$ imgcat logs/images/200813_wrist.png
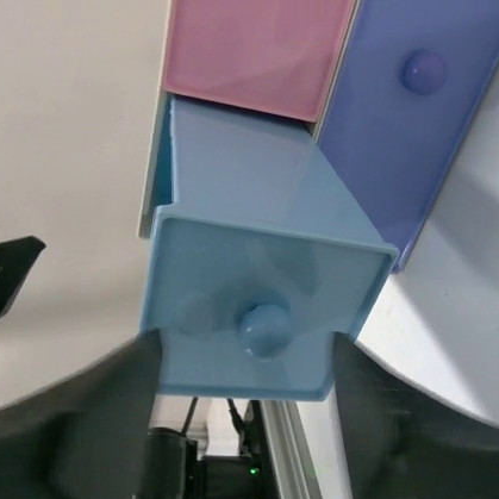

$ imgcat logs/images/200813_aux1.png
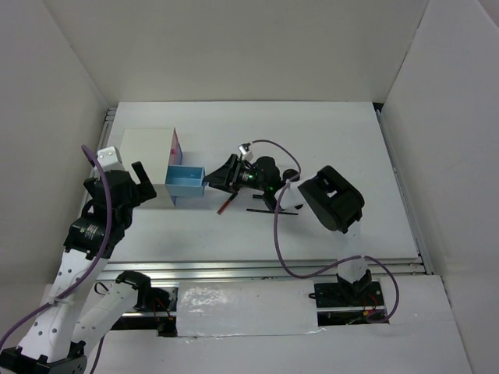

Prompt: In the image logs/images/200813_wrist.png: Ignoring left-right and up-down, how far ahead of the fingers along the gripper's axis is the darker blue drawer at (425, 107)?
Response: Around 13.6 centimetres.

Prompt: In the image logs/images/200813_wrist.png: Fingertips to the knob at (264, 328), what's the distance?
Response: Around 0.8 centimetres.

